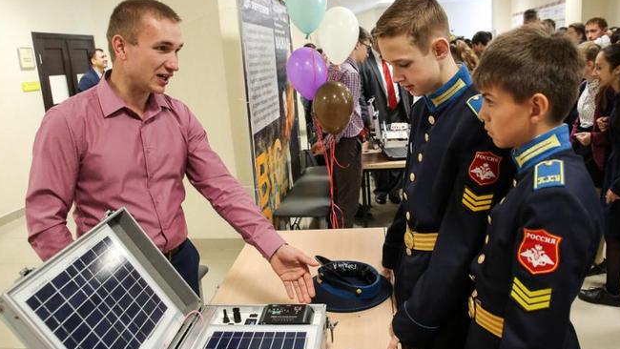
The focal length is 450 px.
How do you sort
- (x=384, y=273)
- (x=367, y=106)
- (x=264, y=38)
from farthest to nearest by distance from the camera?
(x=367, y=106)
(x=264, y=38)
(x=384, y=273)

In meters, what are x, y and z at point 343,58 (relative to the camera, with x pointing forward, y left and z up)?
(3.01, -0.23, 0.78)

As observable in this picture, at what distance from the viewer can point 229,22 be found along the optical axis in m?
3.27

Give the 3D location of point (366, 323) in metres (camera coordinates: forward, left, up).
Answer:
(1.20, -0.15, -0.40)

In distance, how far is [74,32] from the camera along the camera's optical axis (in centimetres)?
670

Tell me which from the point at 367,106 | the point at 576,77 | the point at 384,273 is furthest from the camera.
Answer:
the point at 367,106

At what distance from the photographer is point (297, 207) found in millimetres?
3138

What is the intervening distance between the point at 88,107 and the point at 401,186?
12.1 ft

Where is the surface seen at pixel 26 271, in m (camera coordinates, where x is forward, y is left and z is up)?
(0.68, 0.43, -0.15)

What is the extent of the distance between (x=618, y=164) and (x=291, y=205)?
203 cm

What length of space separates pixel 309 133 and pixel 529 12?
3171 mm

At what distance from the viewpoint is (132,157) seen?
1.41 meters

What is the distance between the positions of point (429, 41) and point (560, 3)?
35.2ft

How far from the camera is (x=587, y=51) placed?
3.03 m

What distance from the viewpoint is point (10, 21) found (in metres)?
5.23

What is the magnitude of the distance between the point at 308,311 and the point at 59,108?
97 centimetres

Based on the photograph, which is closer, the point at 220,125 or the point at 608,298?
the point at 608,298

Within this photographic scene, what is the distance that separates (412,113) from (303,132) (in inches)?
258

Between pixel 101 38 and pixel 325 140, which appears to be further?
pixel 101 38

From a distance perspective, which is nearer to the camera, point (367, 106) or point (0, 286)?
point (0, 286)

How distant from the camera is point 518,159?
95 cm

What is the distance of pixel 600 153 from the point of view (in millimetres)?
2975

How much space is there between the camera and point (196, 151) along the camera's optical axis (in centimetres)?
158
